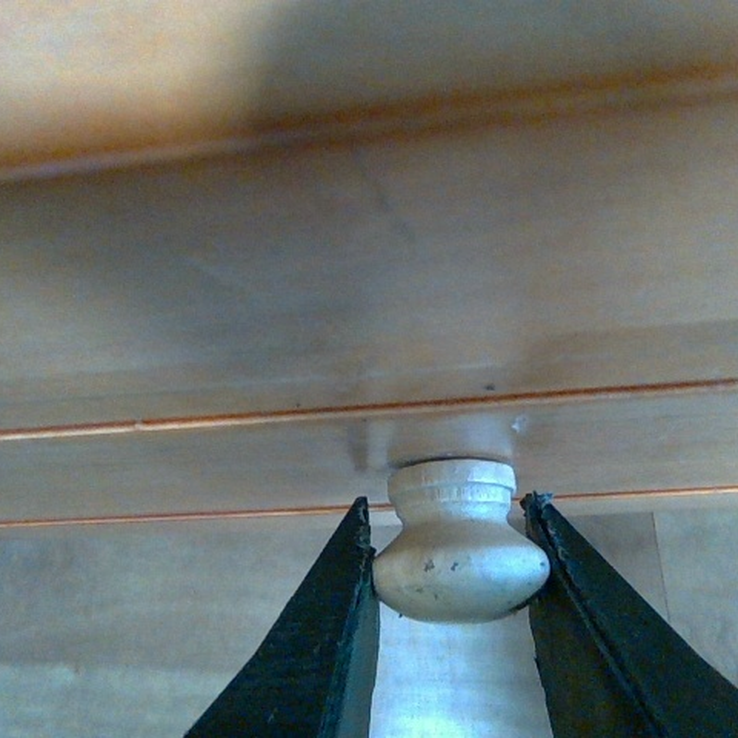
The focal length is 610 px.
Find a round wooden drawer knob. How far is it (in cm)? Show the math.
Location: (460, 561)
Edge pixels: (461, 457), (461, 623)
Span in the image = 623 - 457 = 166 px
Actual span ≈ 2.1 cm
Depth = focal length × actual span / span in the image = 610 × 2.1 / 166 = 7.7 cm
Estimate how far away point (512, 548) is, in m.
0.078
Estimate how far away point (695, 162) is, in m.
0.038
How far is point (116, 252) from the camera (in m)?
0.045
